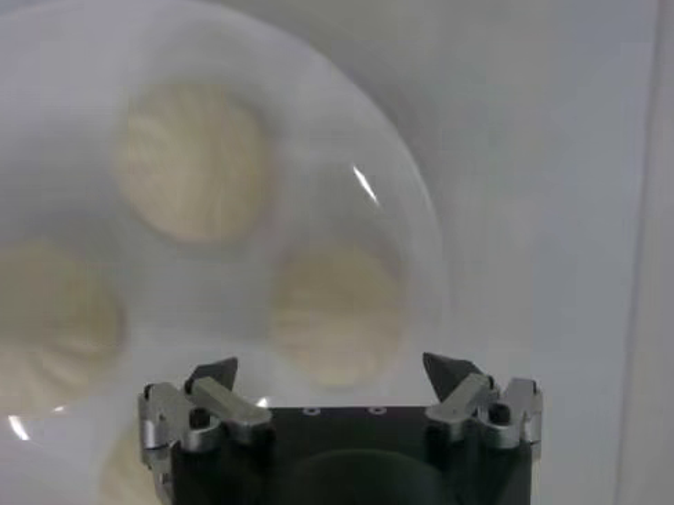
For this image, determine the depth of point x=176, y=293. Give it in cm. 24.1 centimeters
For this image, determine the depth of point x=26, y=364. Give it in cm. 21.3 centimeters
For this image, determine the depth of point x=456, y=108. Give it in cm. 31.5 centimeters
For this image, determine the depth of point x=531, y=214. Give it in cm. 34.0 centimeters
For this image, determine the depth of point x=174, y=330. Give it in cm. 24.0 centimeters
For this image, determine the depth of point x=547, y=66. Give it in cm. 34.5 centimeters
